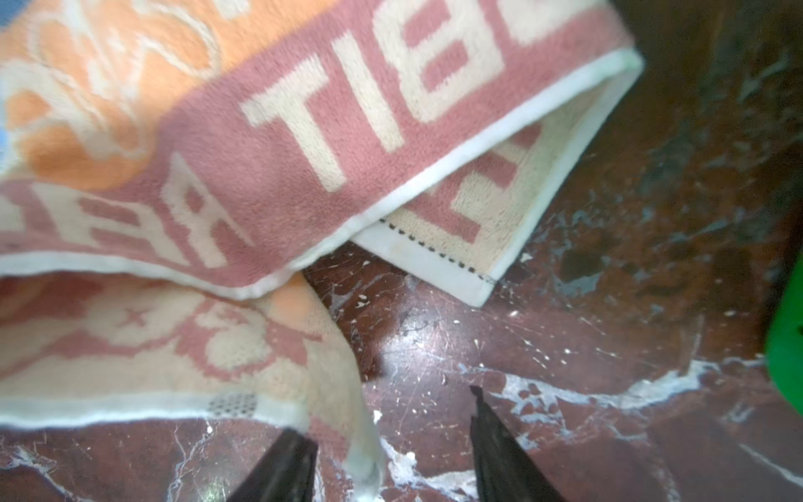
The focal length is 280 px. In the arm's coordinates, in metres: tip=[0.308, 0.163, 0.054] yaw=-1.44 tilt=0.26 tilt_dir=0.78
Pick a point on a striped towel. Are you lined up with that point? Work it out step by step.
Striped towel: at (304, 130)
Going straight down, the gripper lands at: (403, 337)
Gap right in the image ~ -0.039 m
Gap up in the image ~ 0.088 m
Image right, in the arm's axes = (cos(yaw), sin(yaw)) = (cos(-1.44), sin(-1.44)) = (0.130, -0.991)
Image up, in the arm's axes = (-sin(yaw), cos(yaw)) = (0.991, 0.130)
Move = gap right * image right + gap up * image up = -0.039 * (0.130, -0.991) + 0.088 * (0.991, 0.130) = (0.082, 0.050) m
Goal = tip + move = (0.308, 0.163) + (0.082, 0.050) = (0.390, 0.213) m
Distance to move = sqrt(0.082**2 + 0.050**2) = 0.096 m
Lined up (within 0.02 m)? 0.096 >= 0.02, so no
